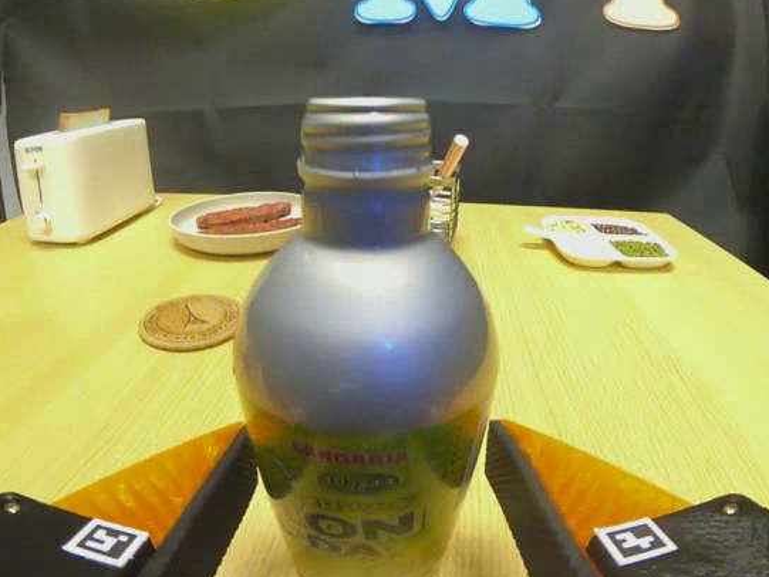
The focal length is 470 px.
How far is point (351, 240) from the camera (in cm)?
9.2
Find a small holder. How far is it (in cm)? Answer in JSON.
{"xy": [445, 195], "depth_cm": 48.5}
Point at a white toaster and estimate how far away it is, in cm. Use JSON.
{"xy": [83, 176], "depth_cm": 52.5}
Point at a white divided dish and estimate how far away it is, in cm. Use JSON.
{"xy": [601, 240], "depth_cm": 49.3}
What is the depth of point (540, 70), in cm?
69.1
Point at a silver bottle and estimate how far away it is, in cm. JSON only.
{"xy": [364, 343], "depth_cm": 8.5}
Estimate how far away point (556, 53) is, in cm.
67.5
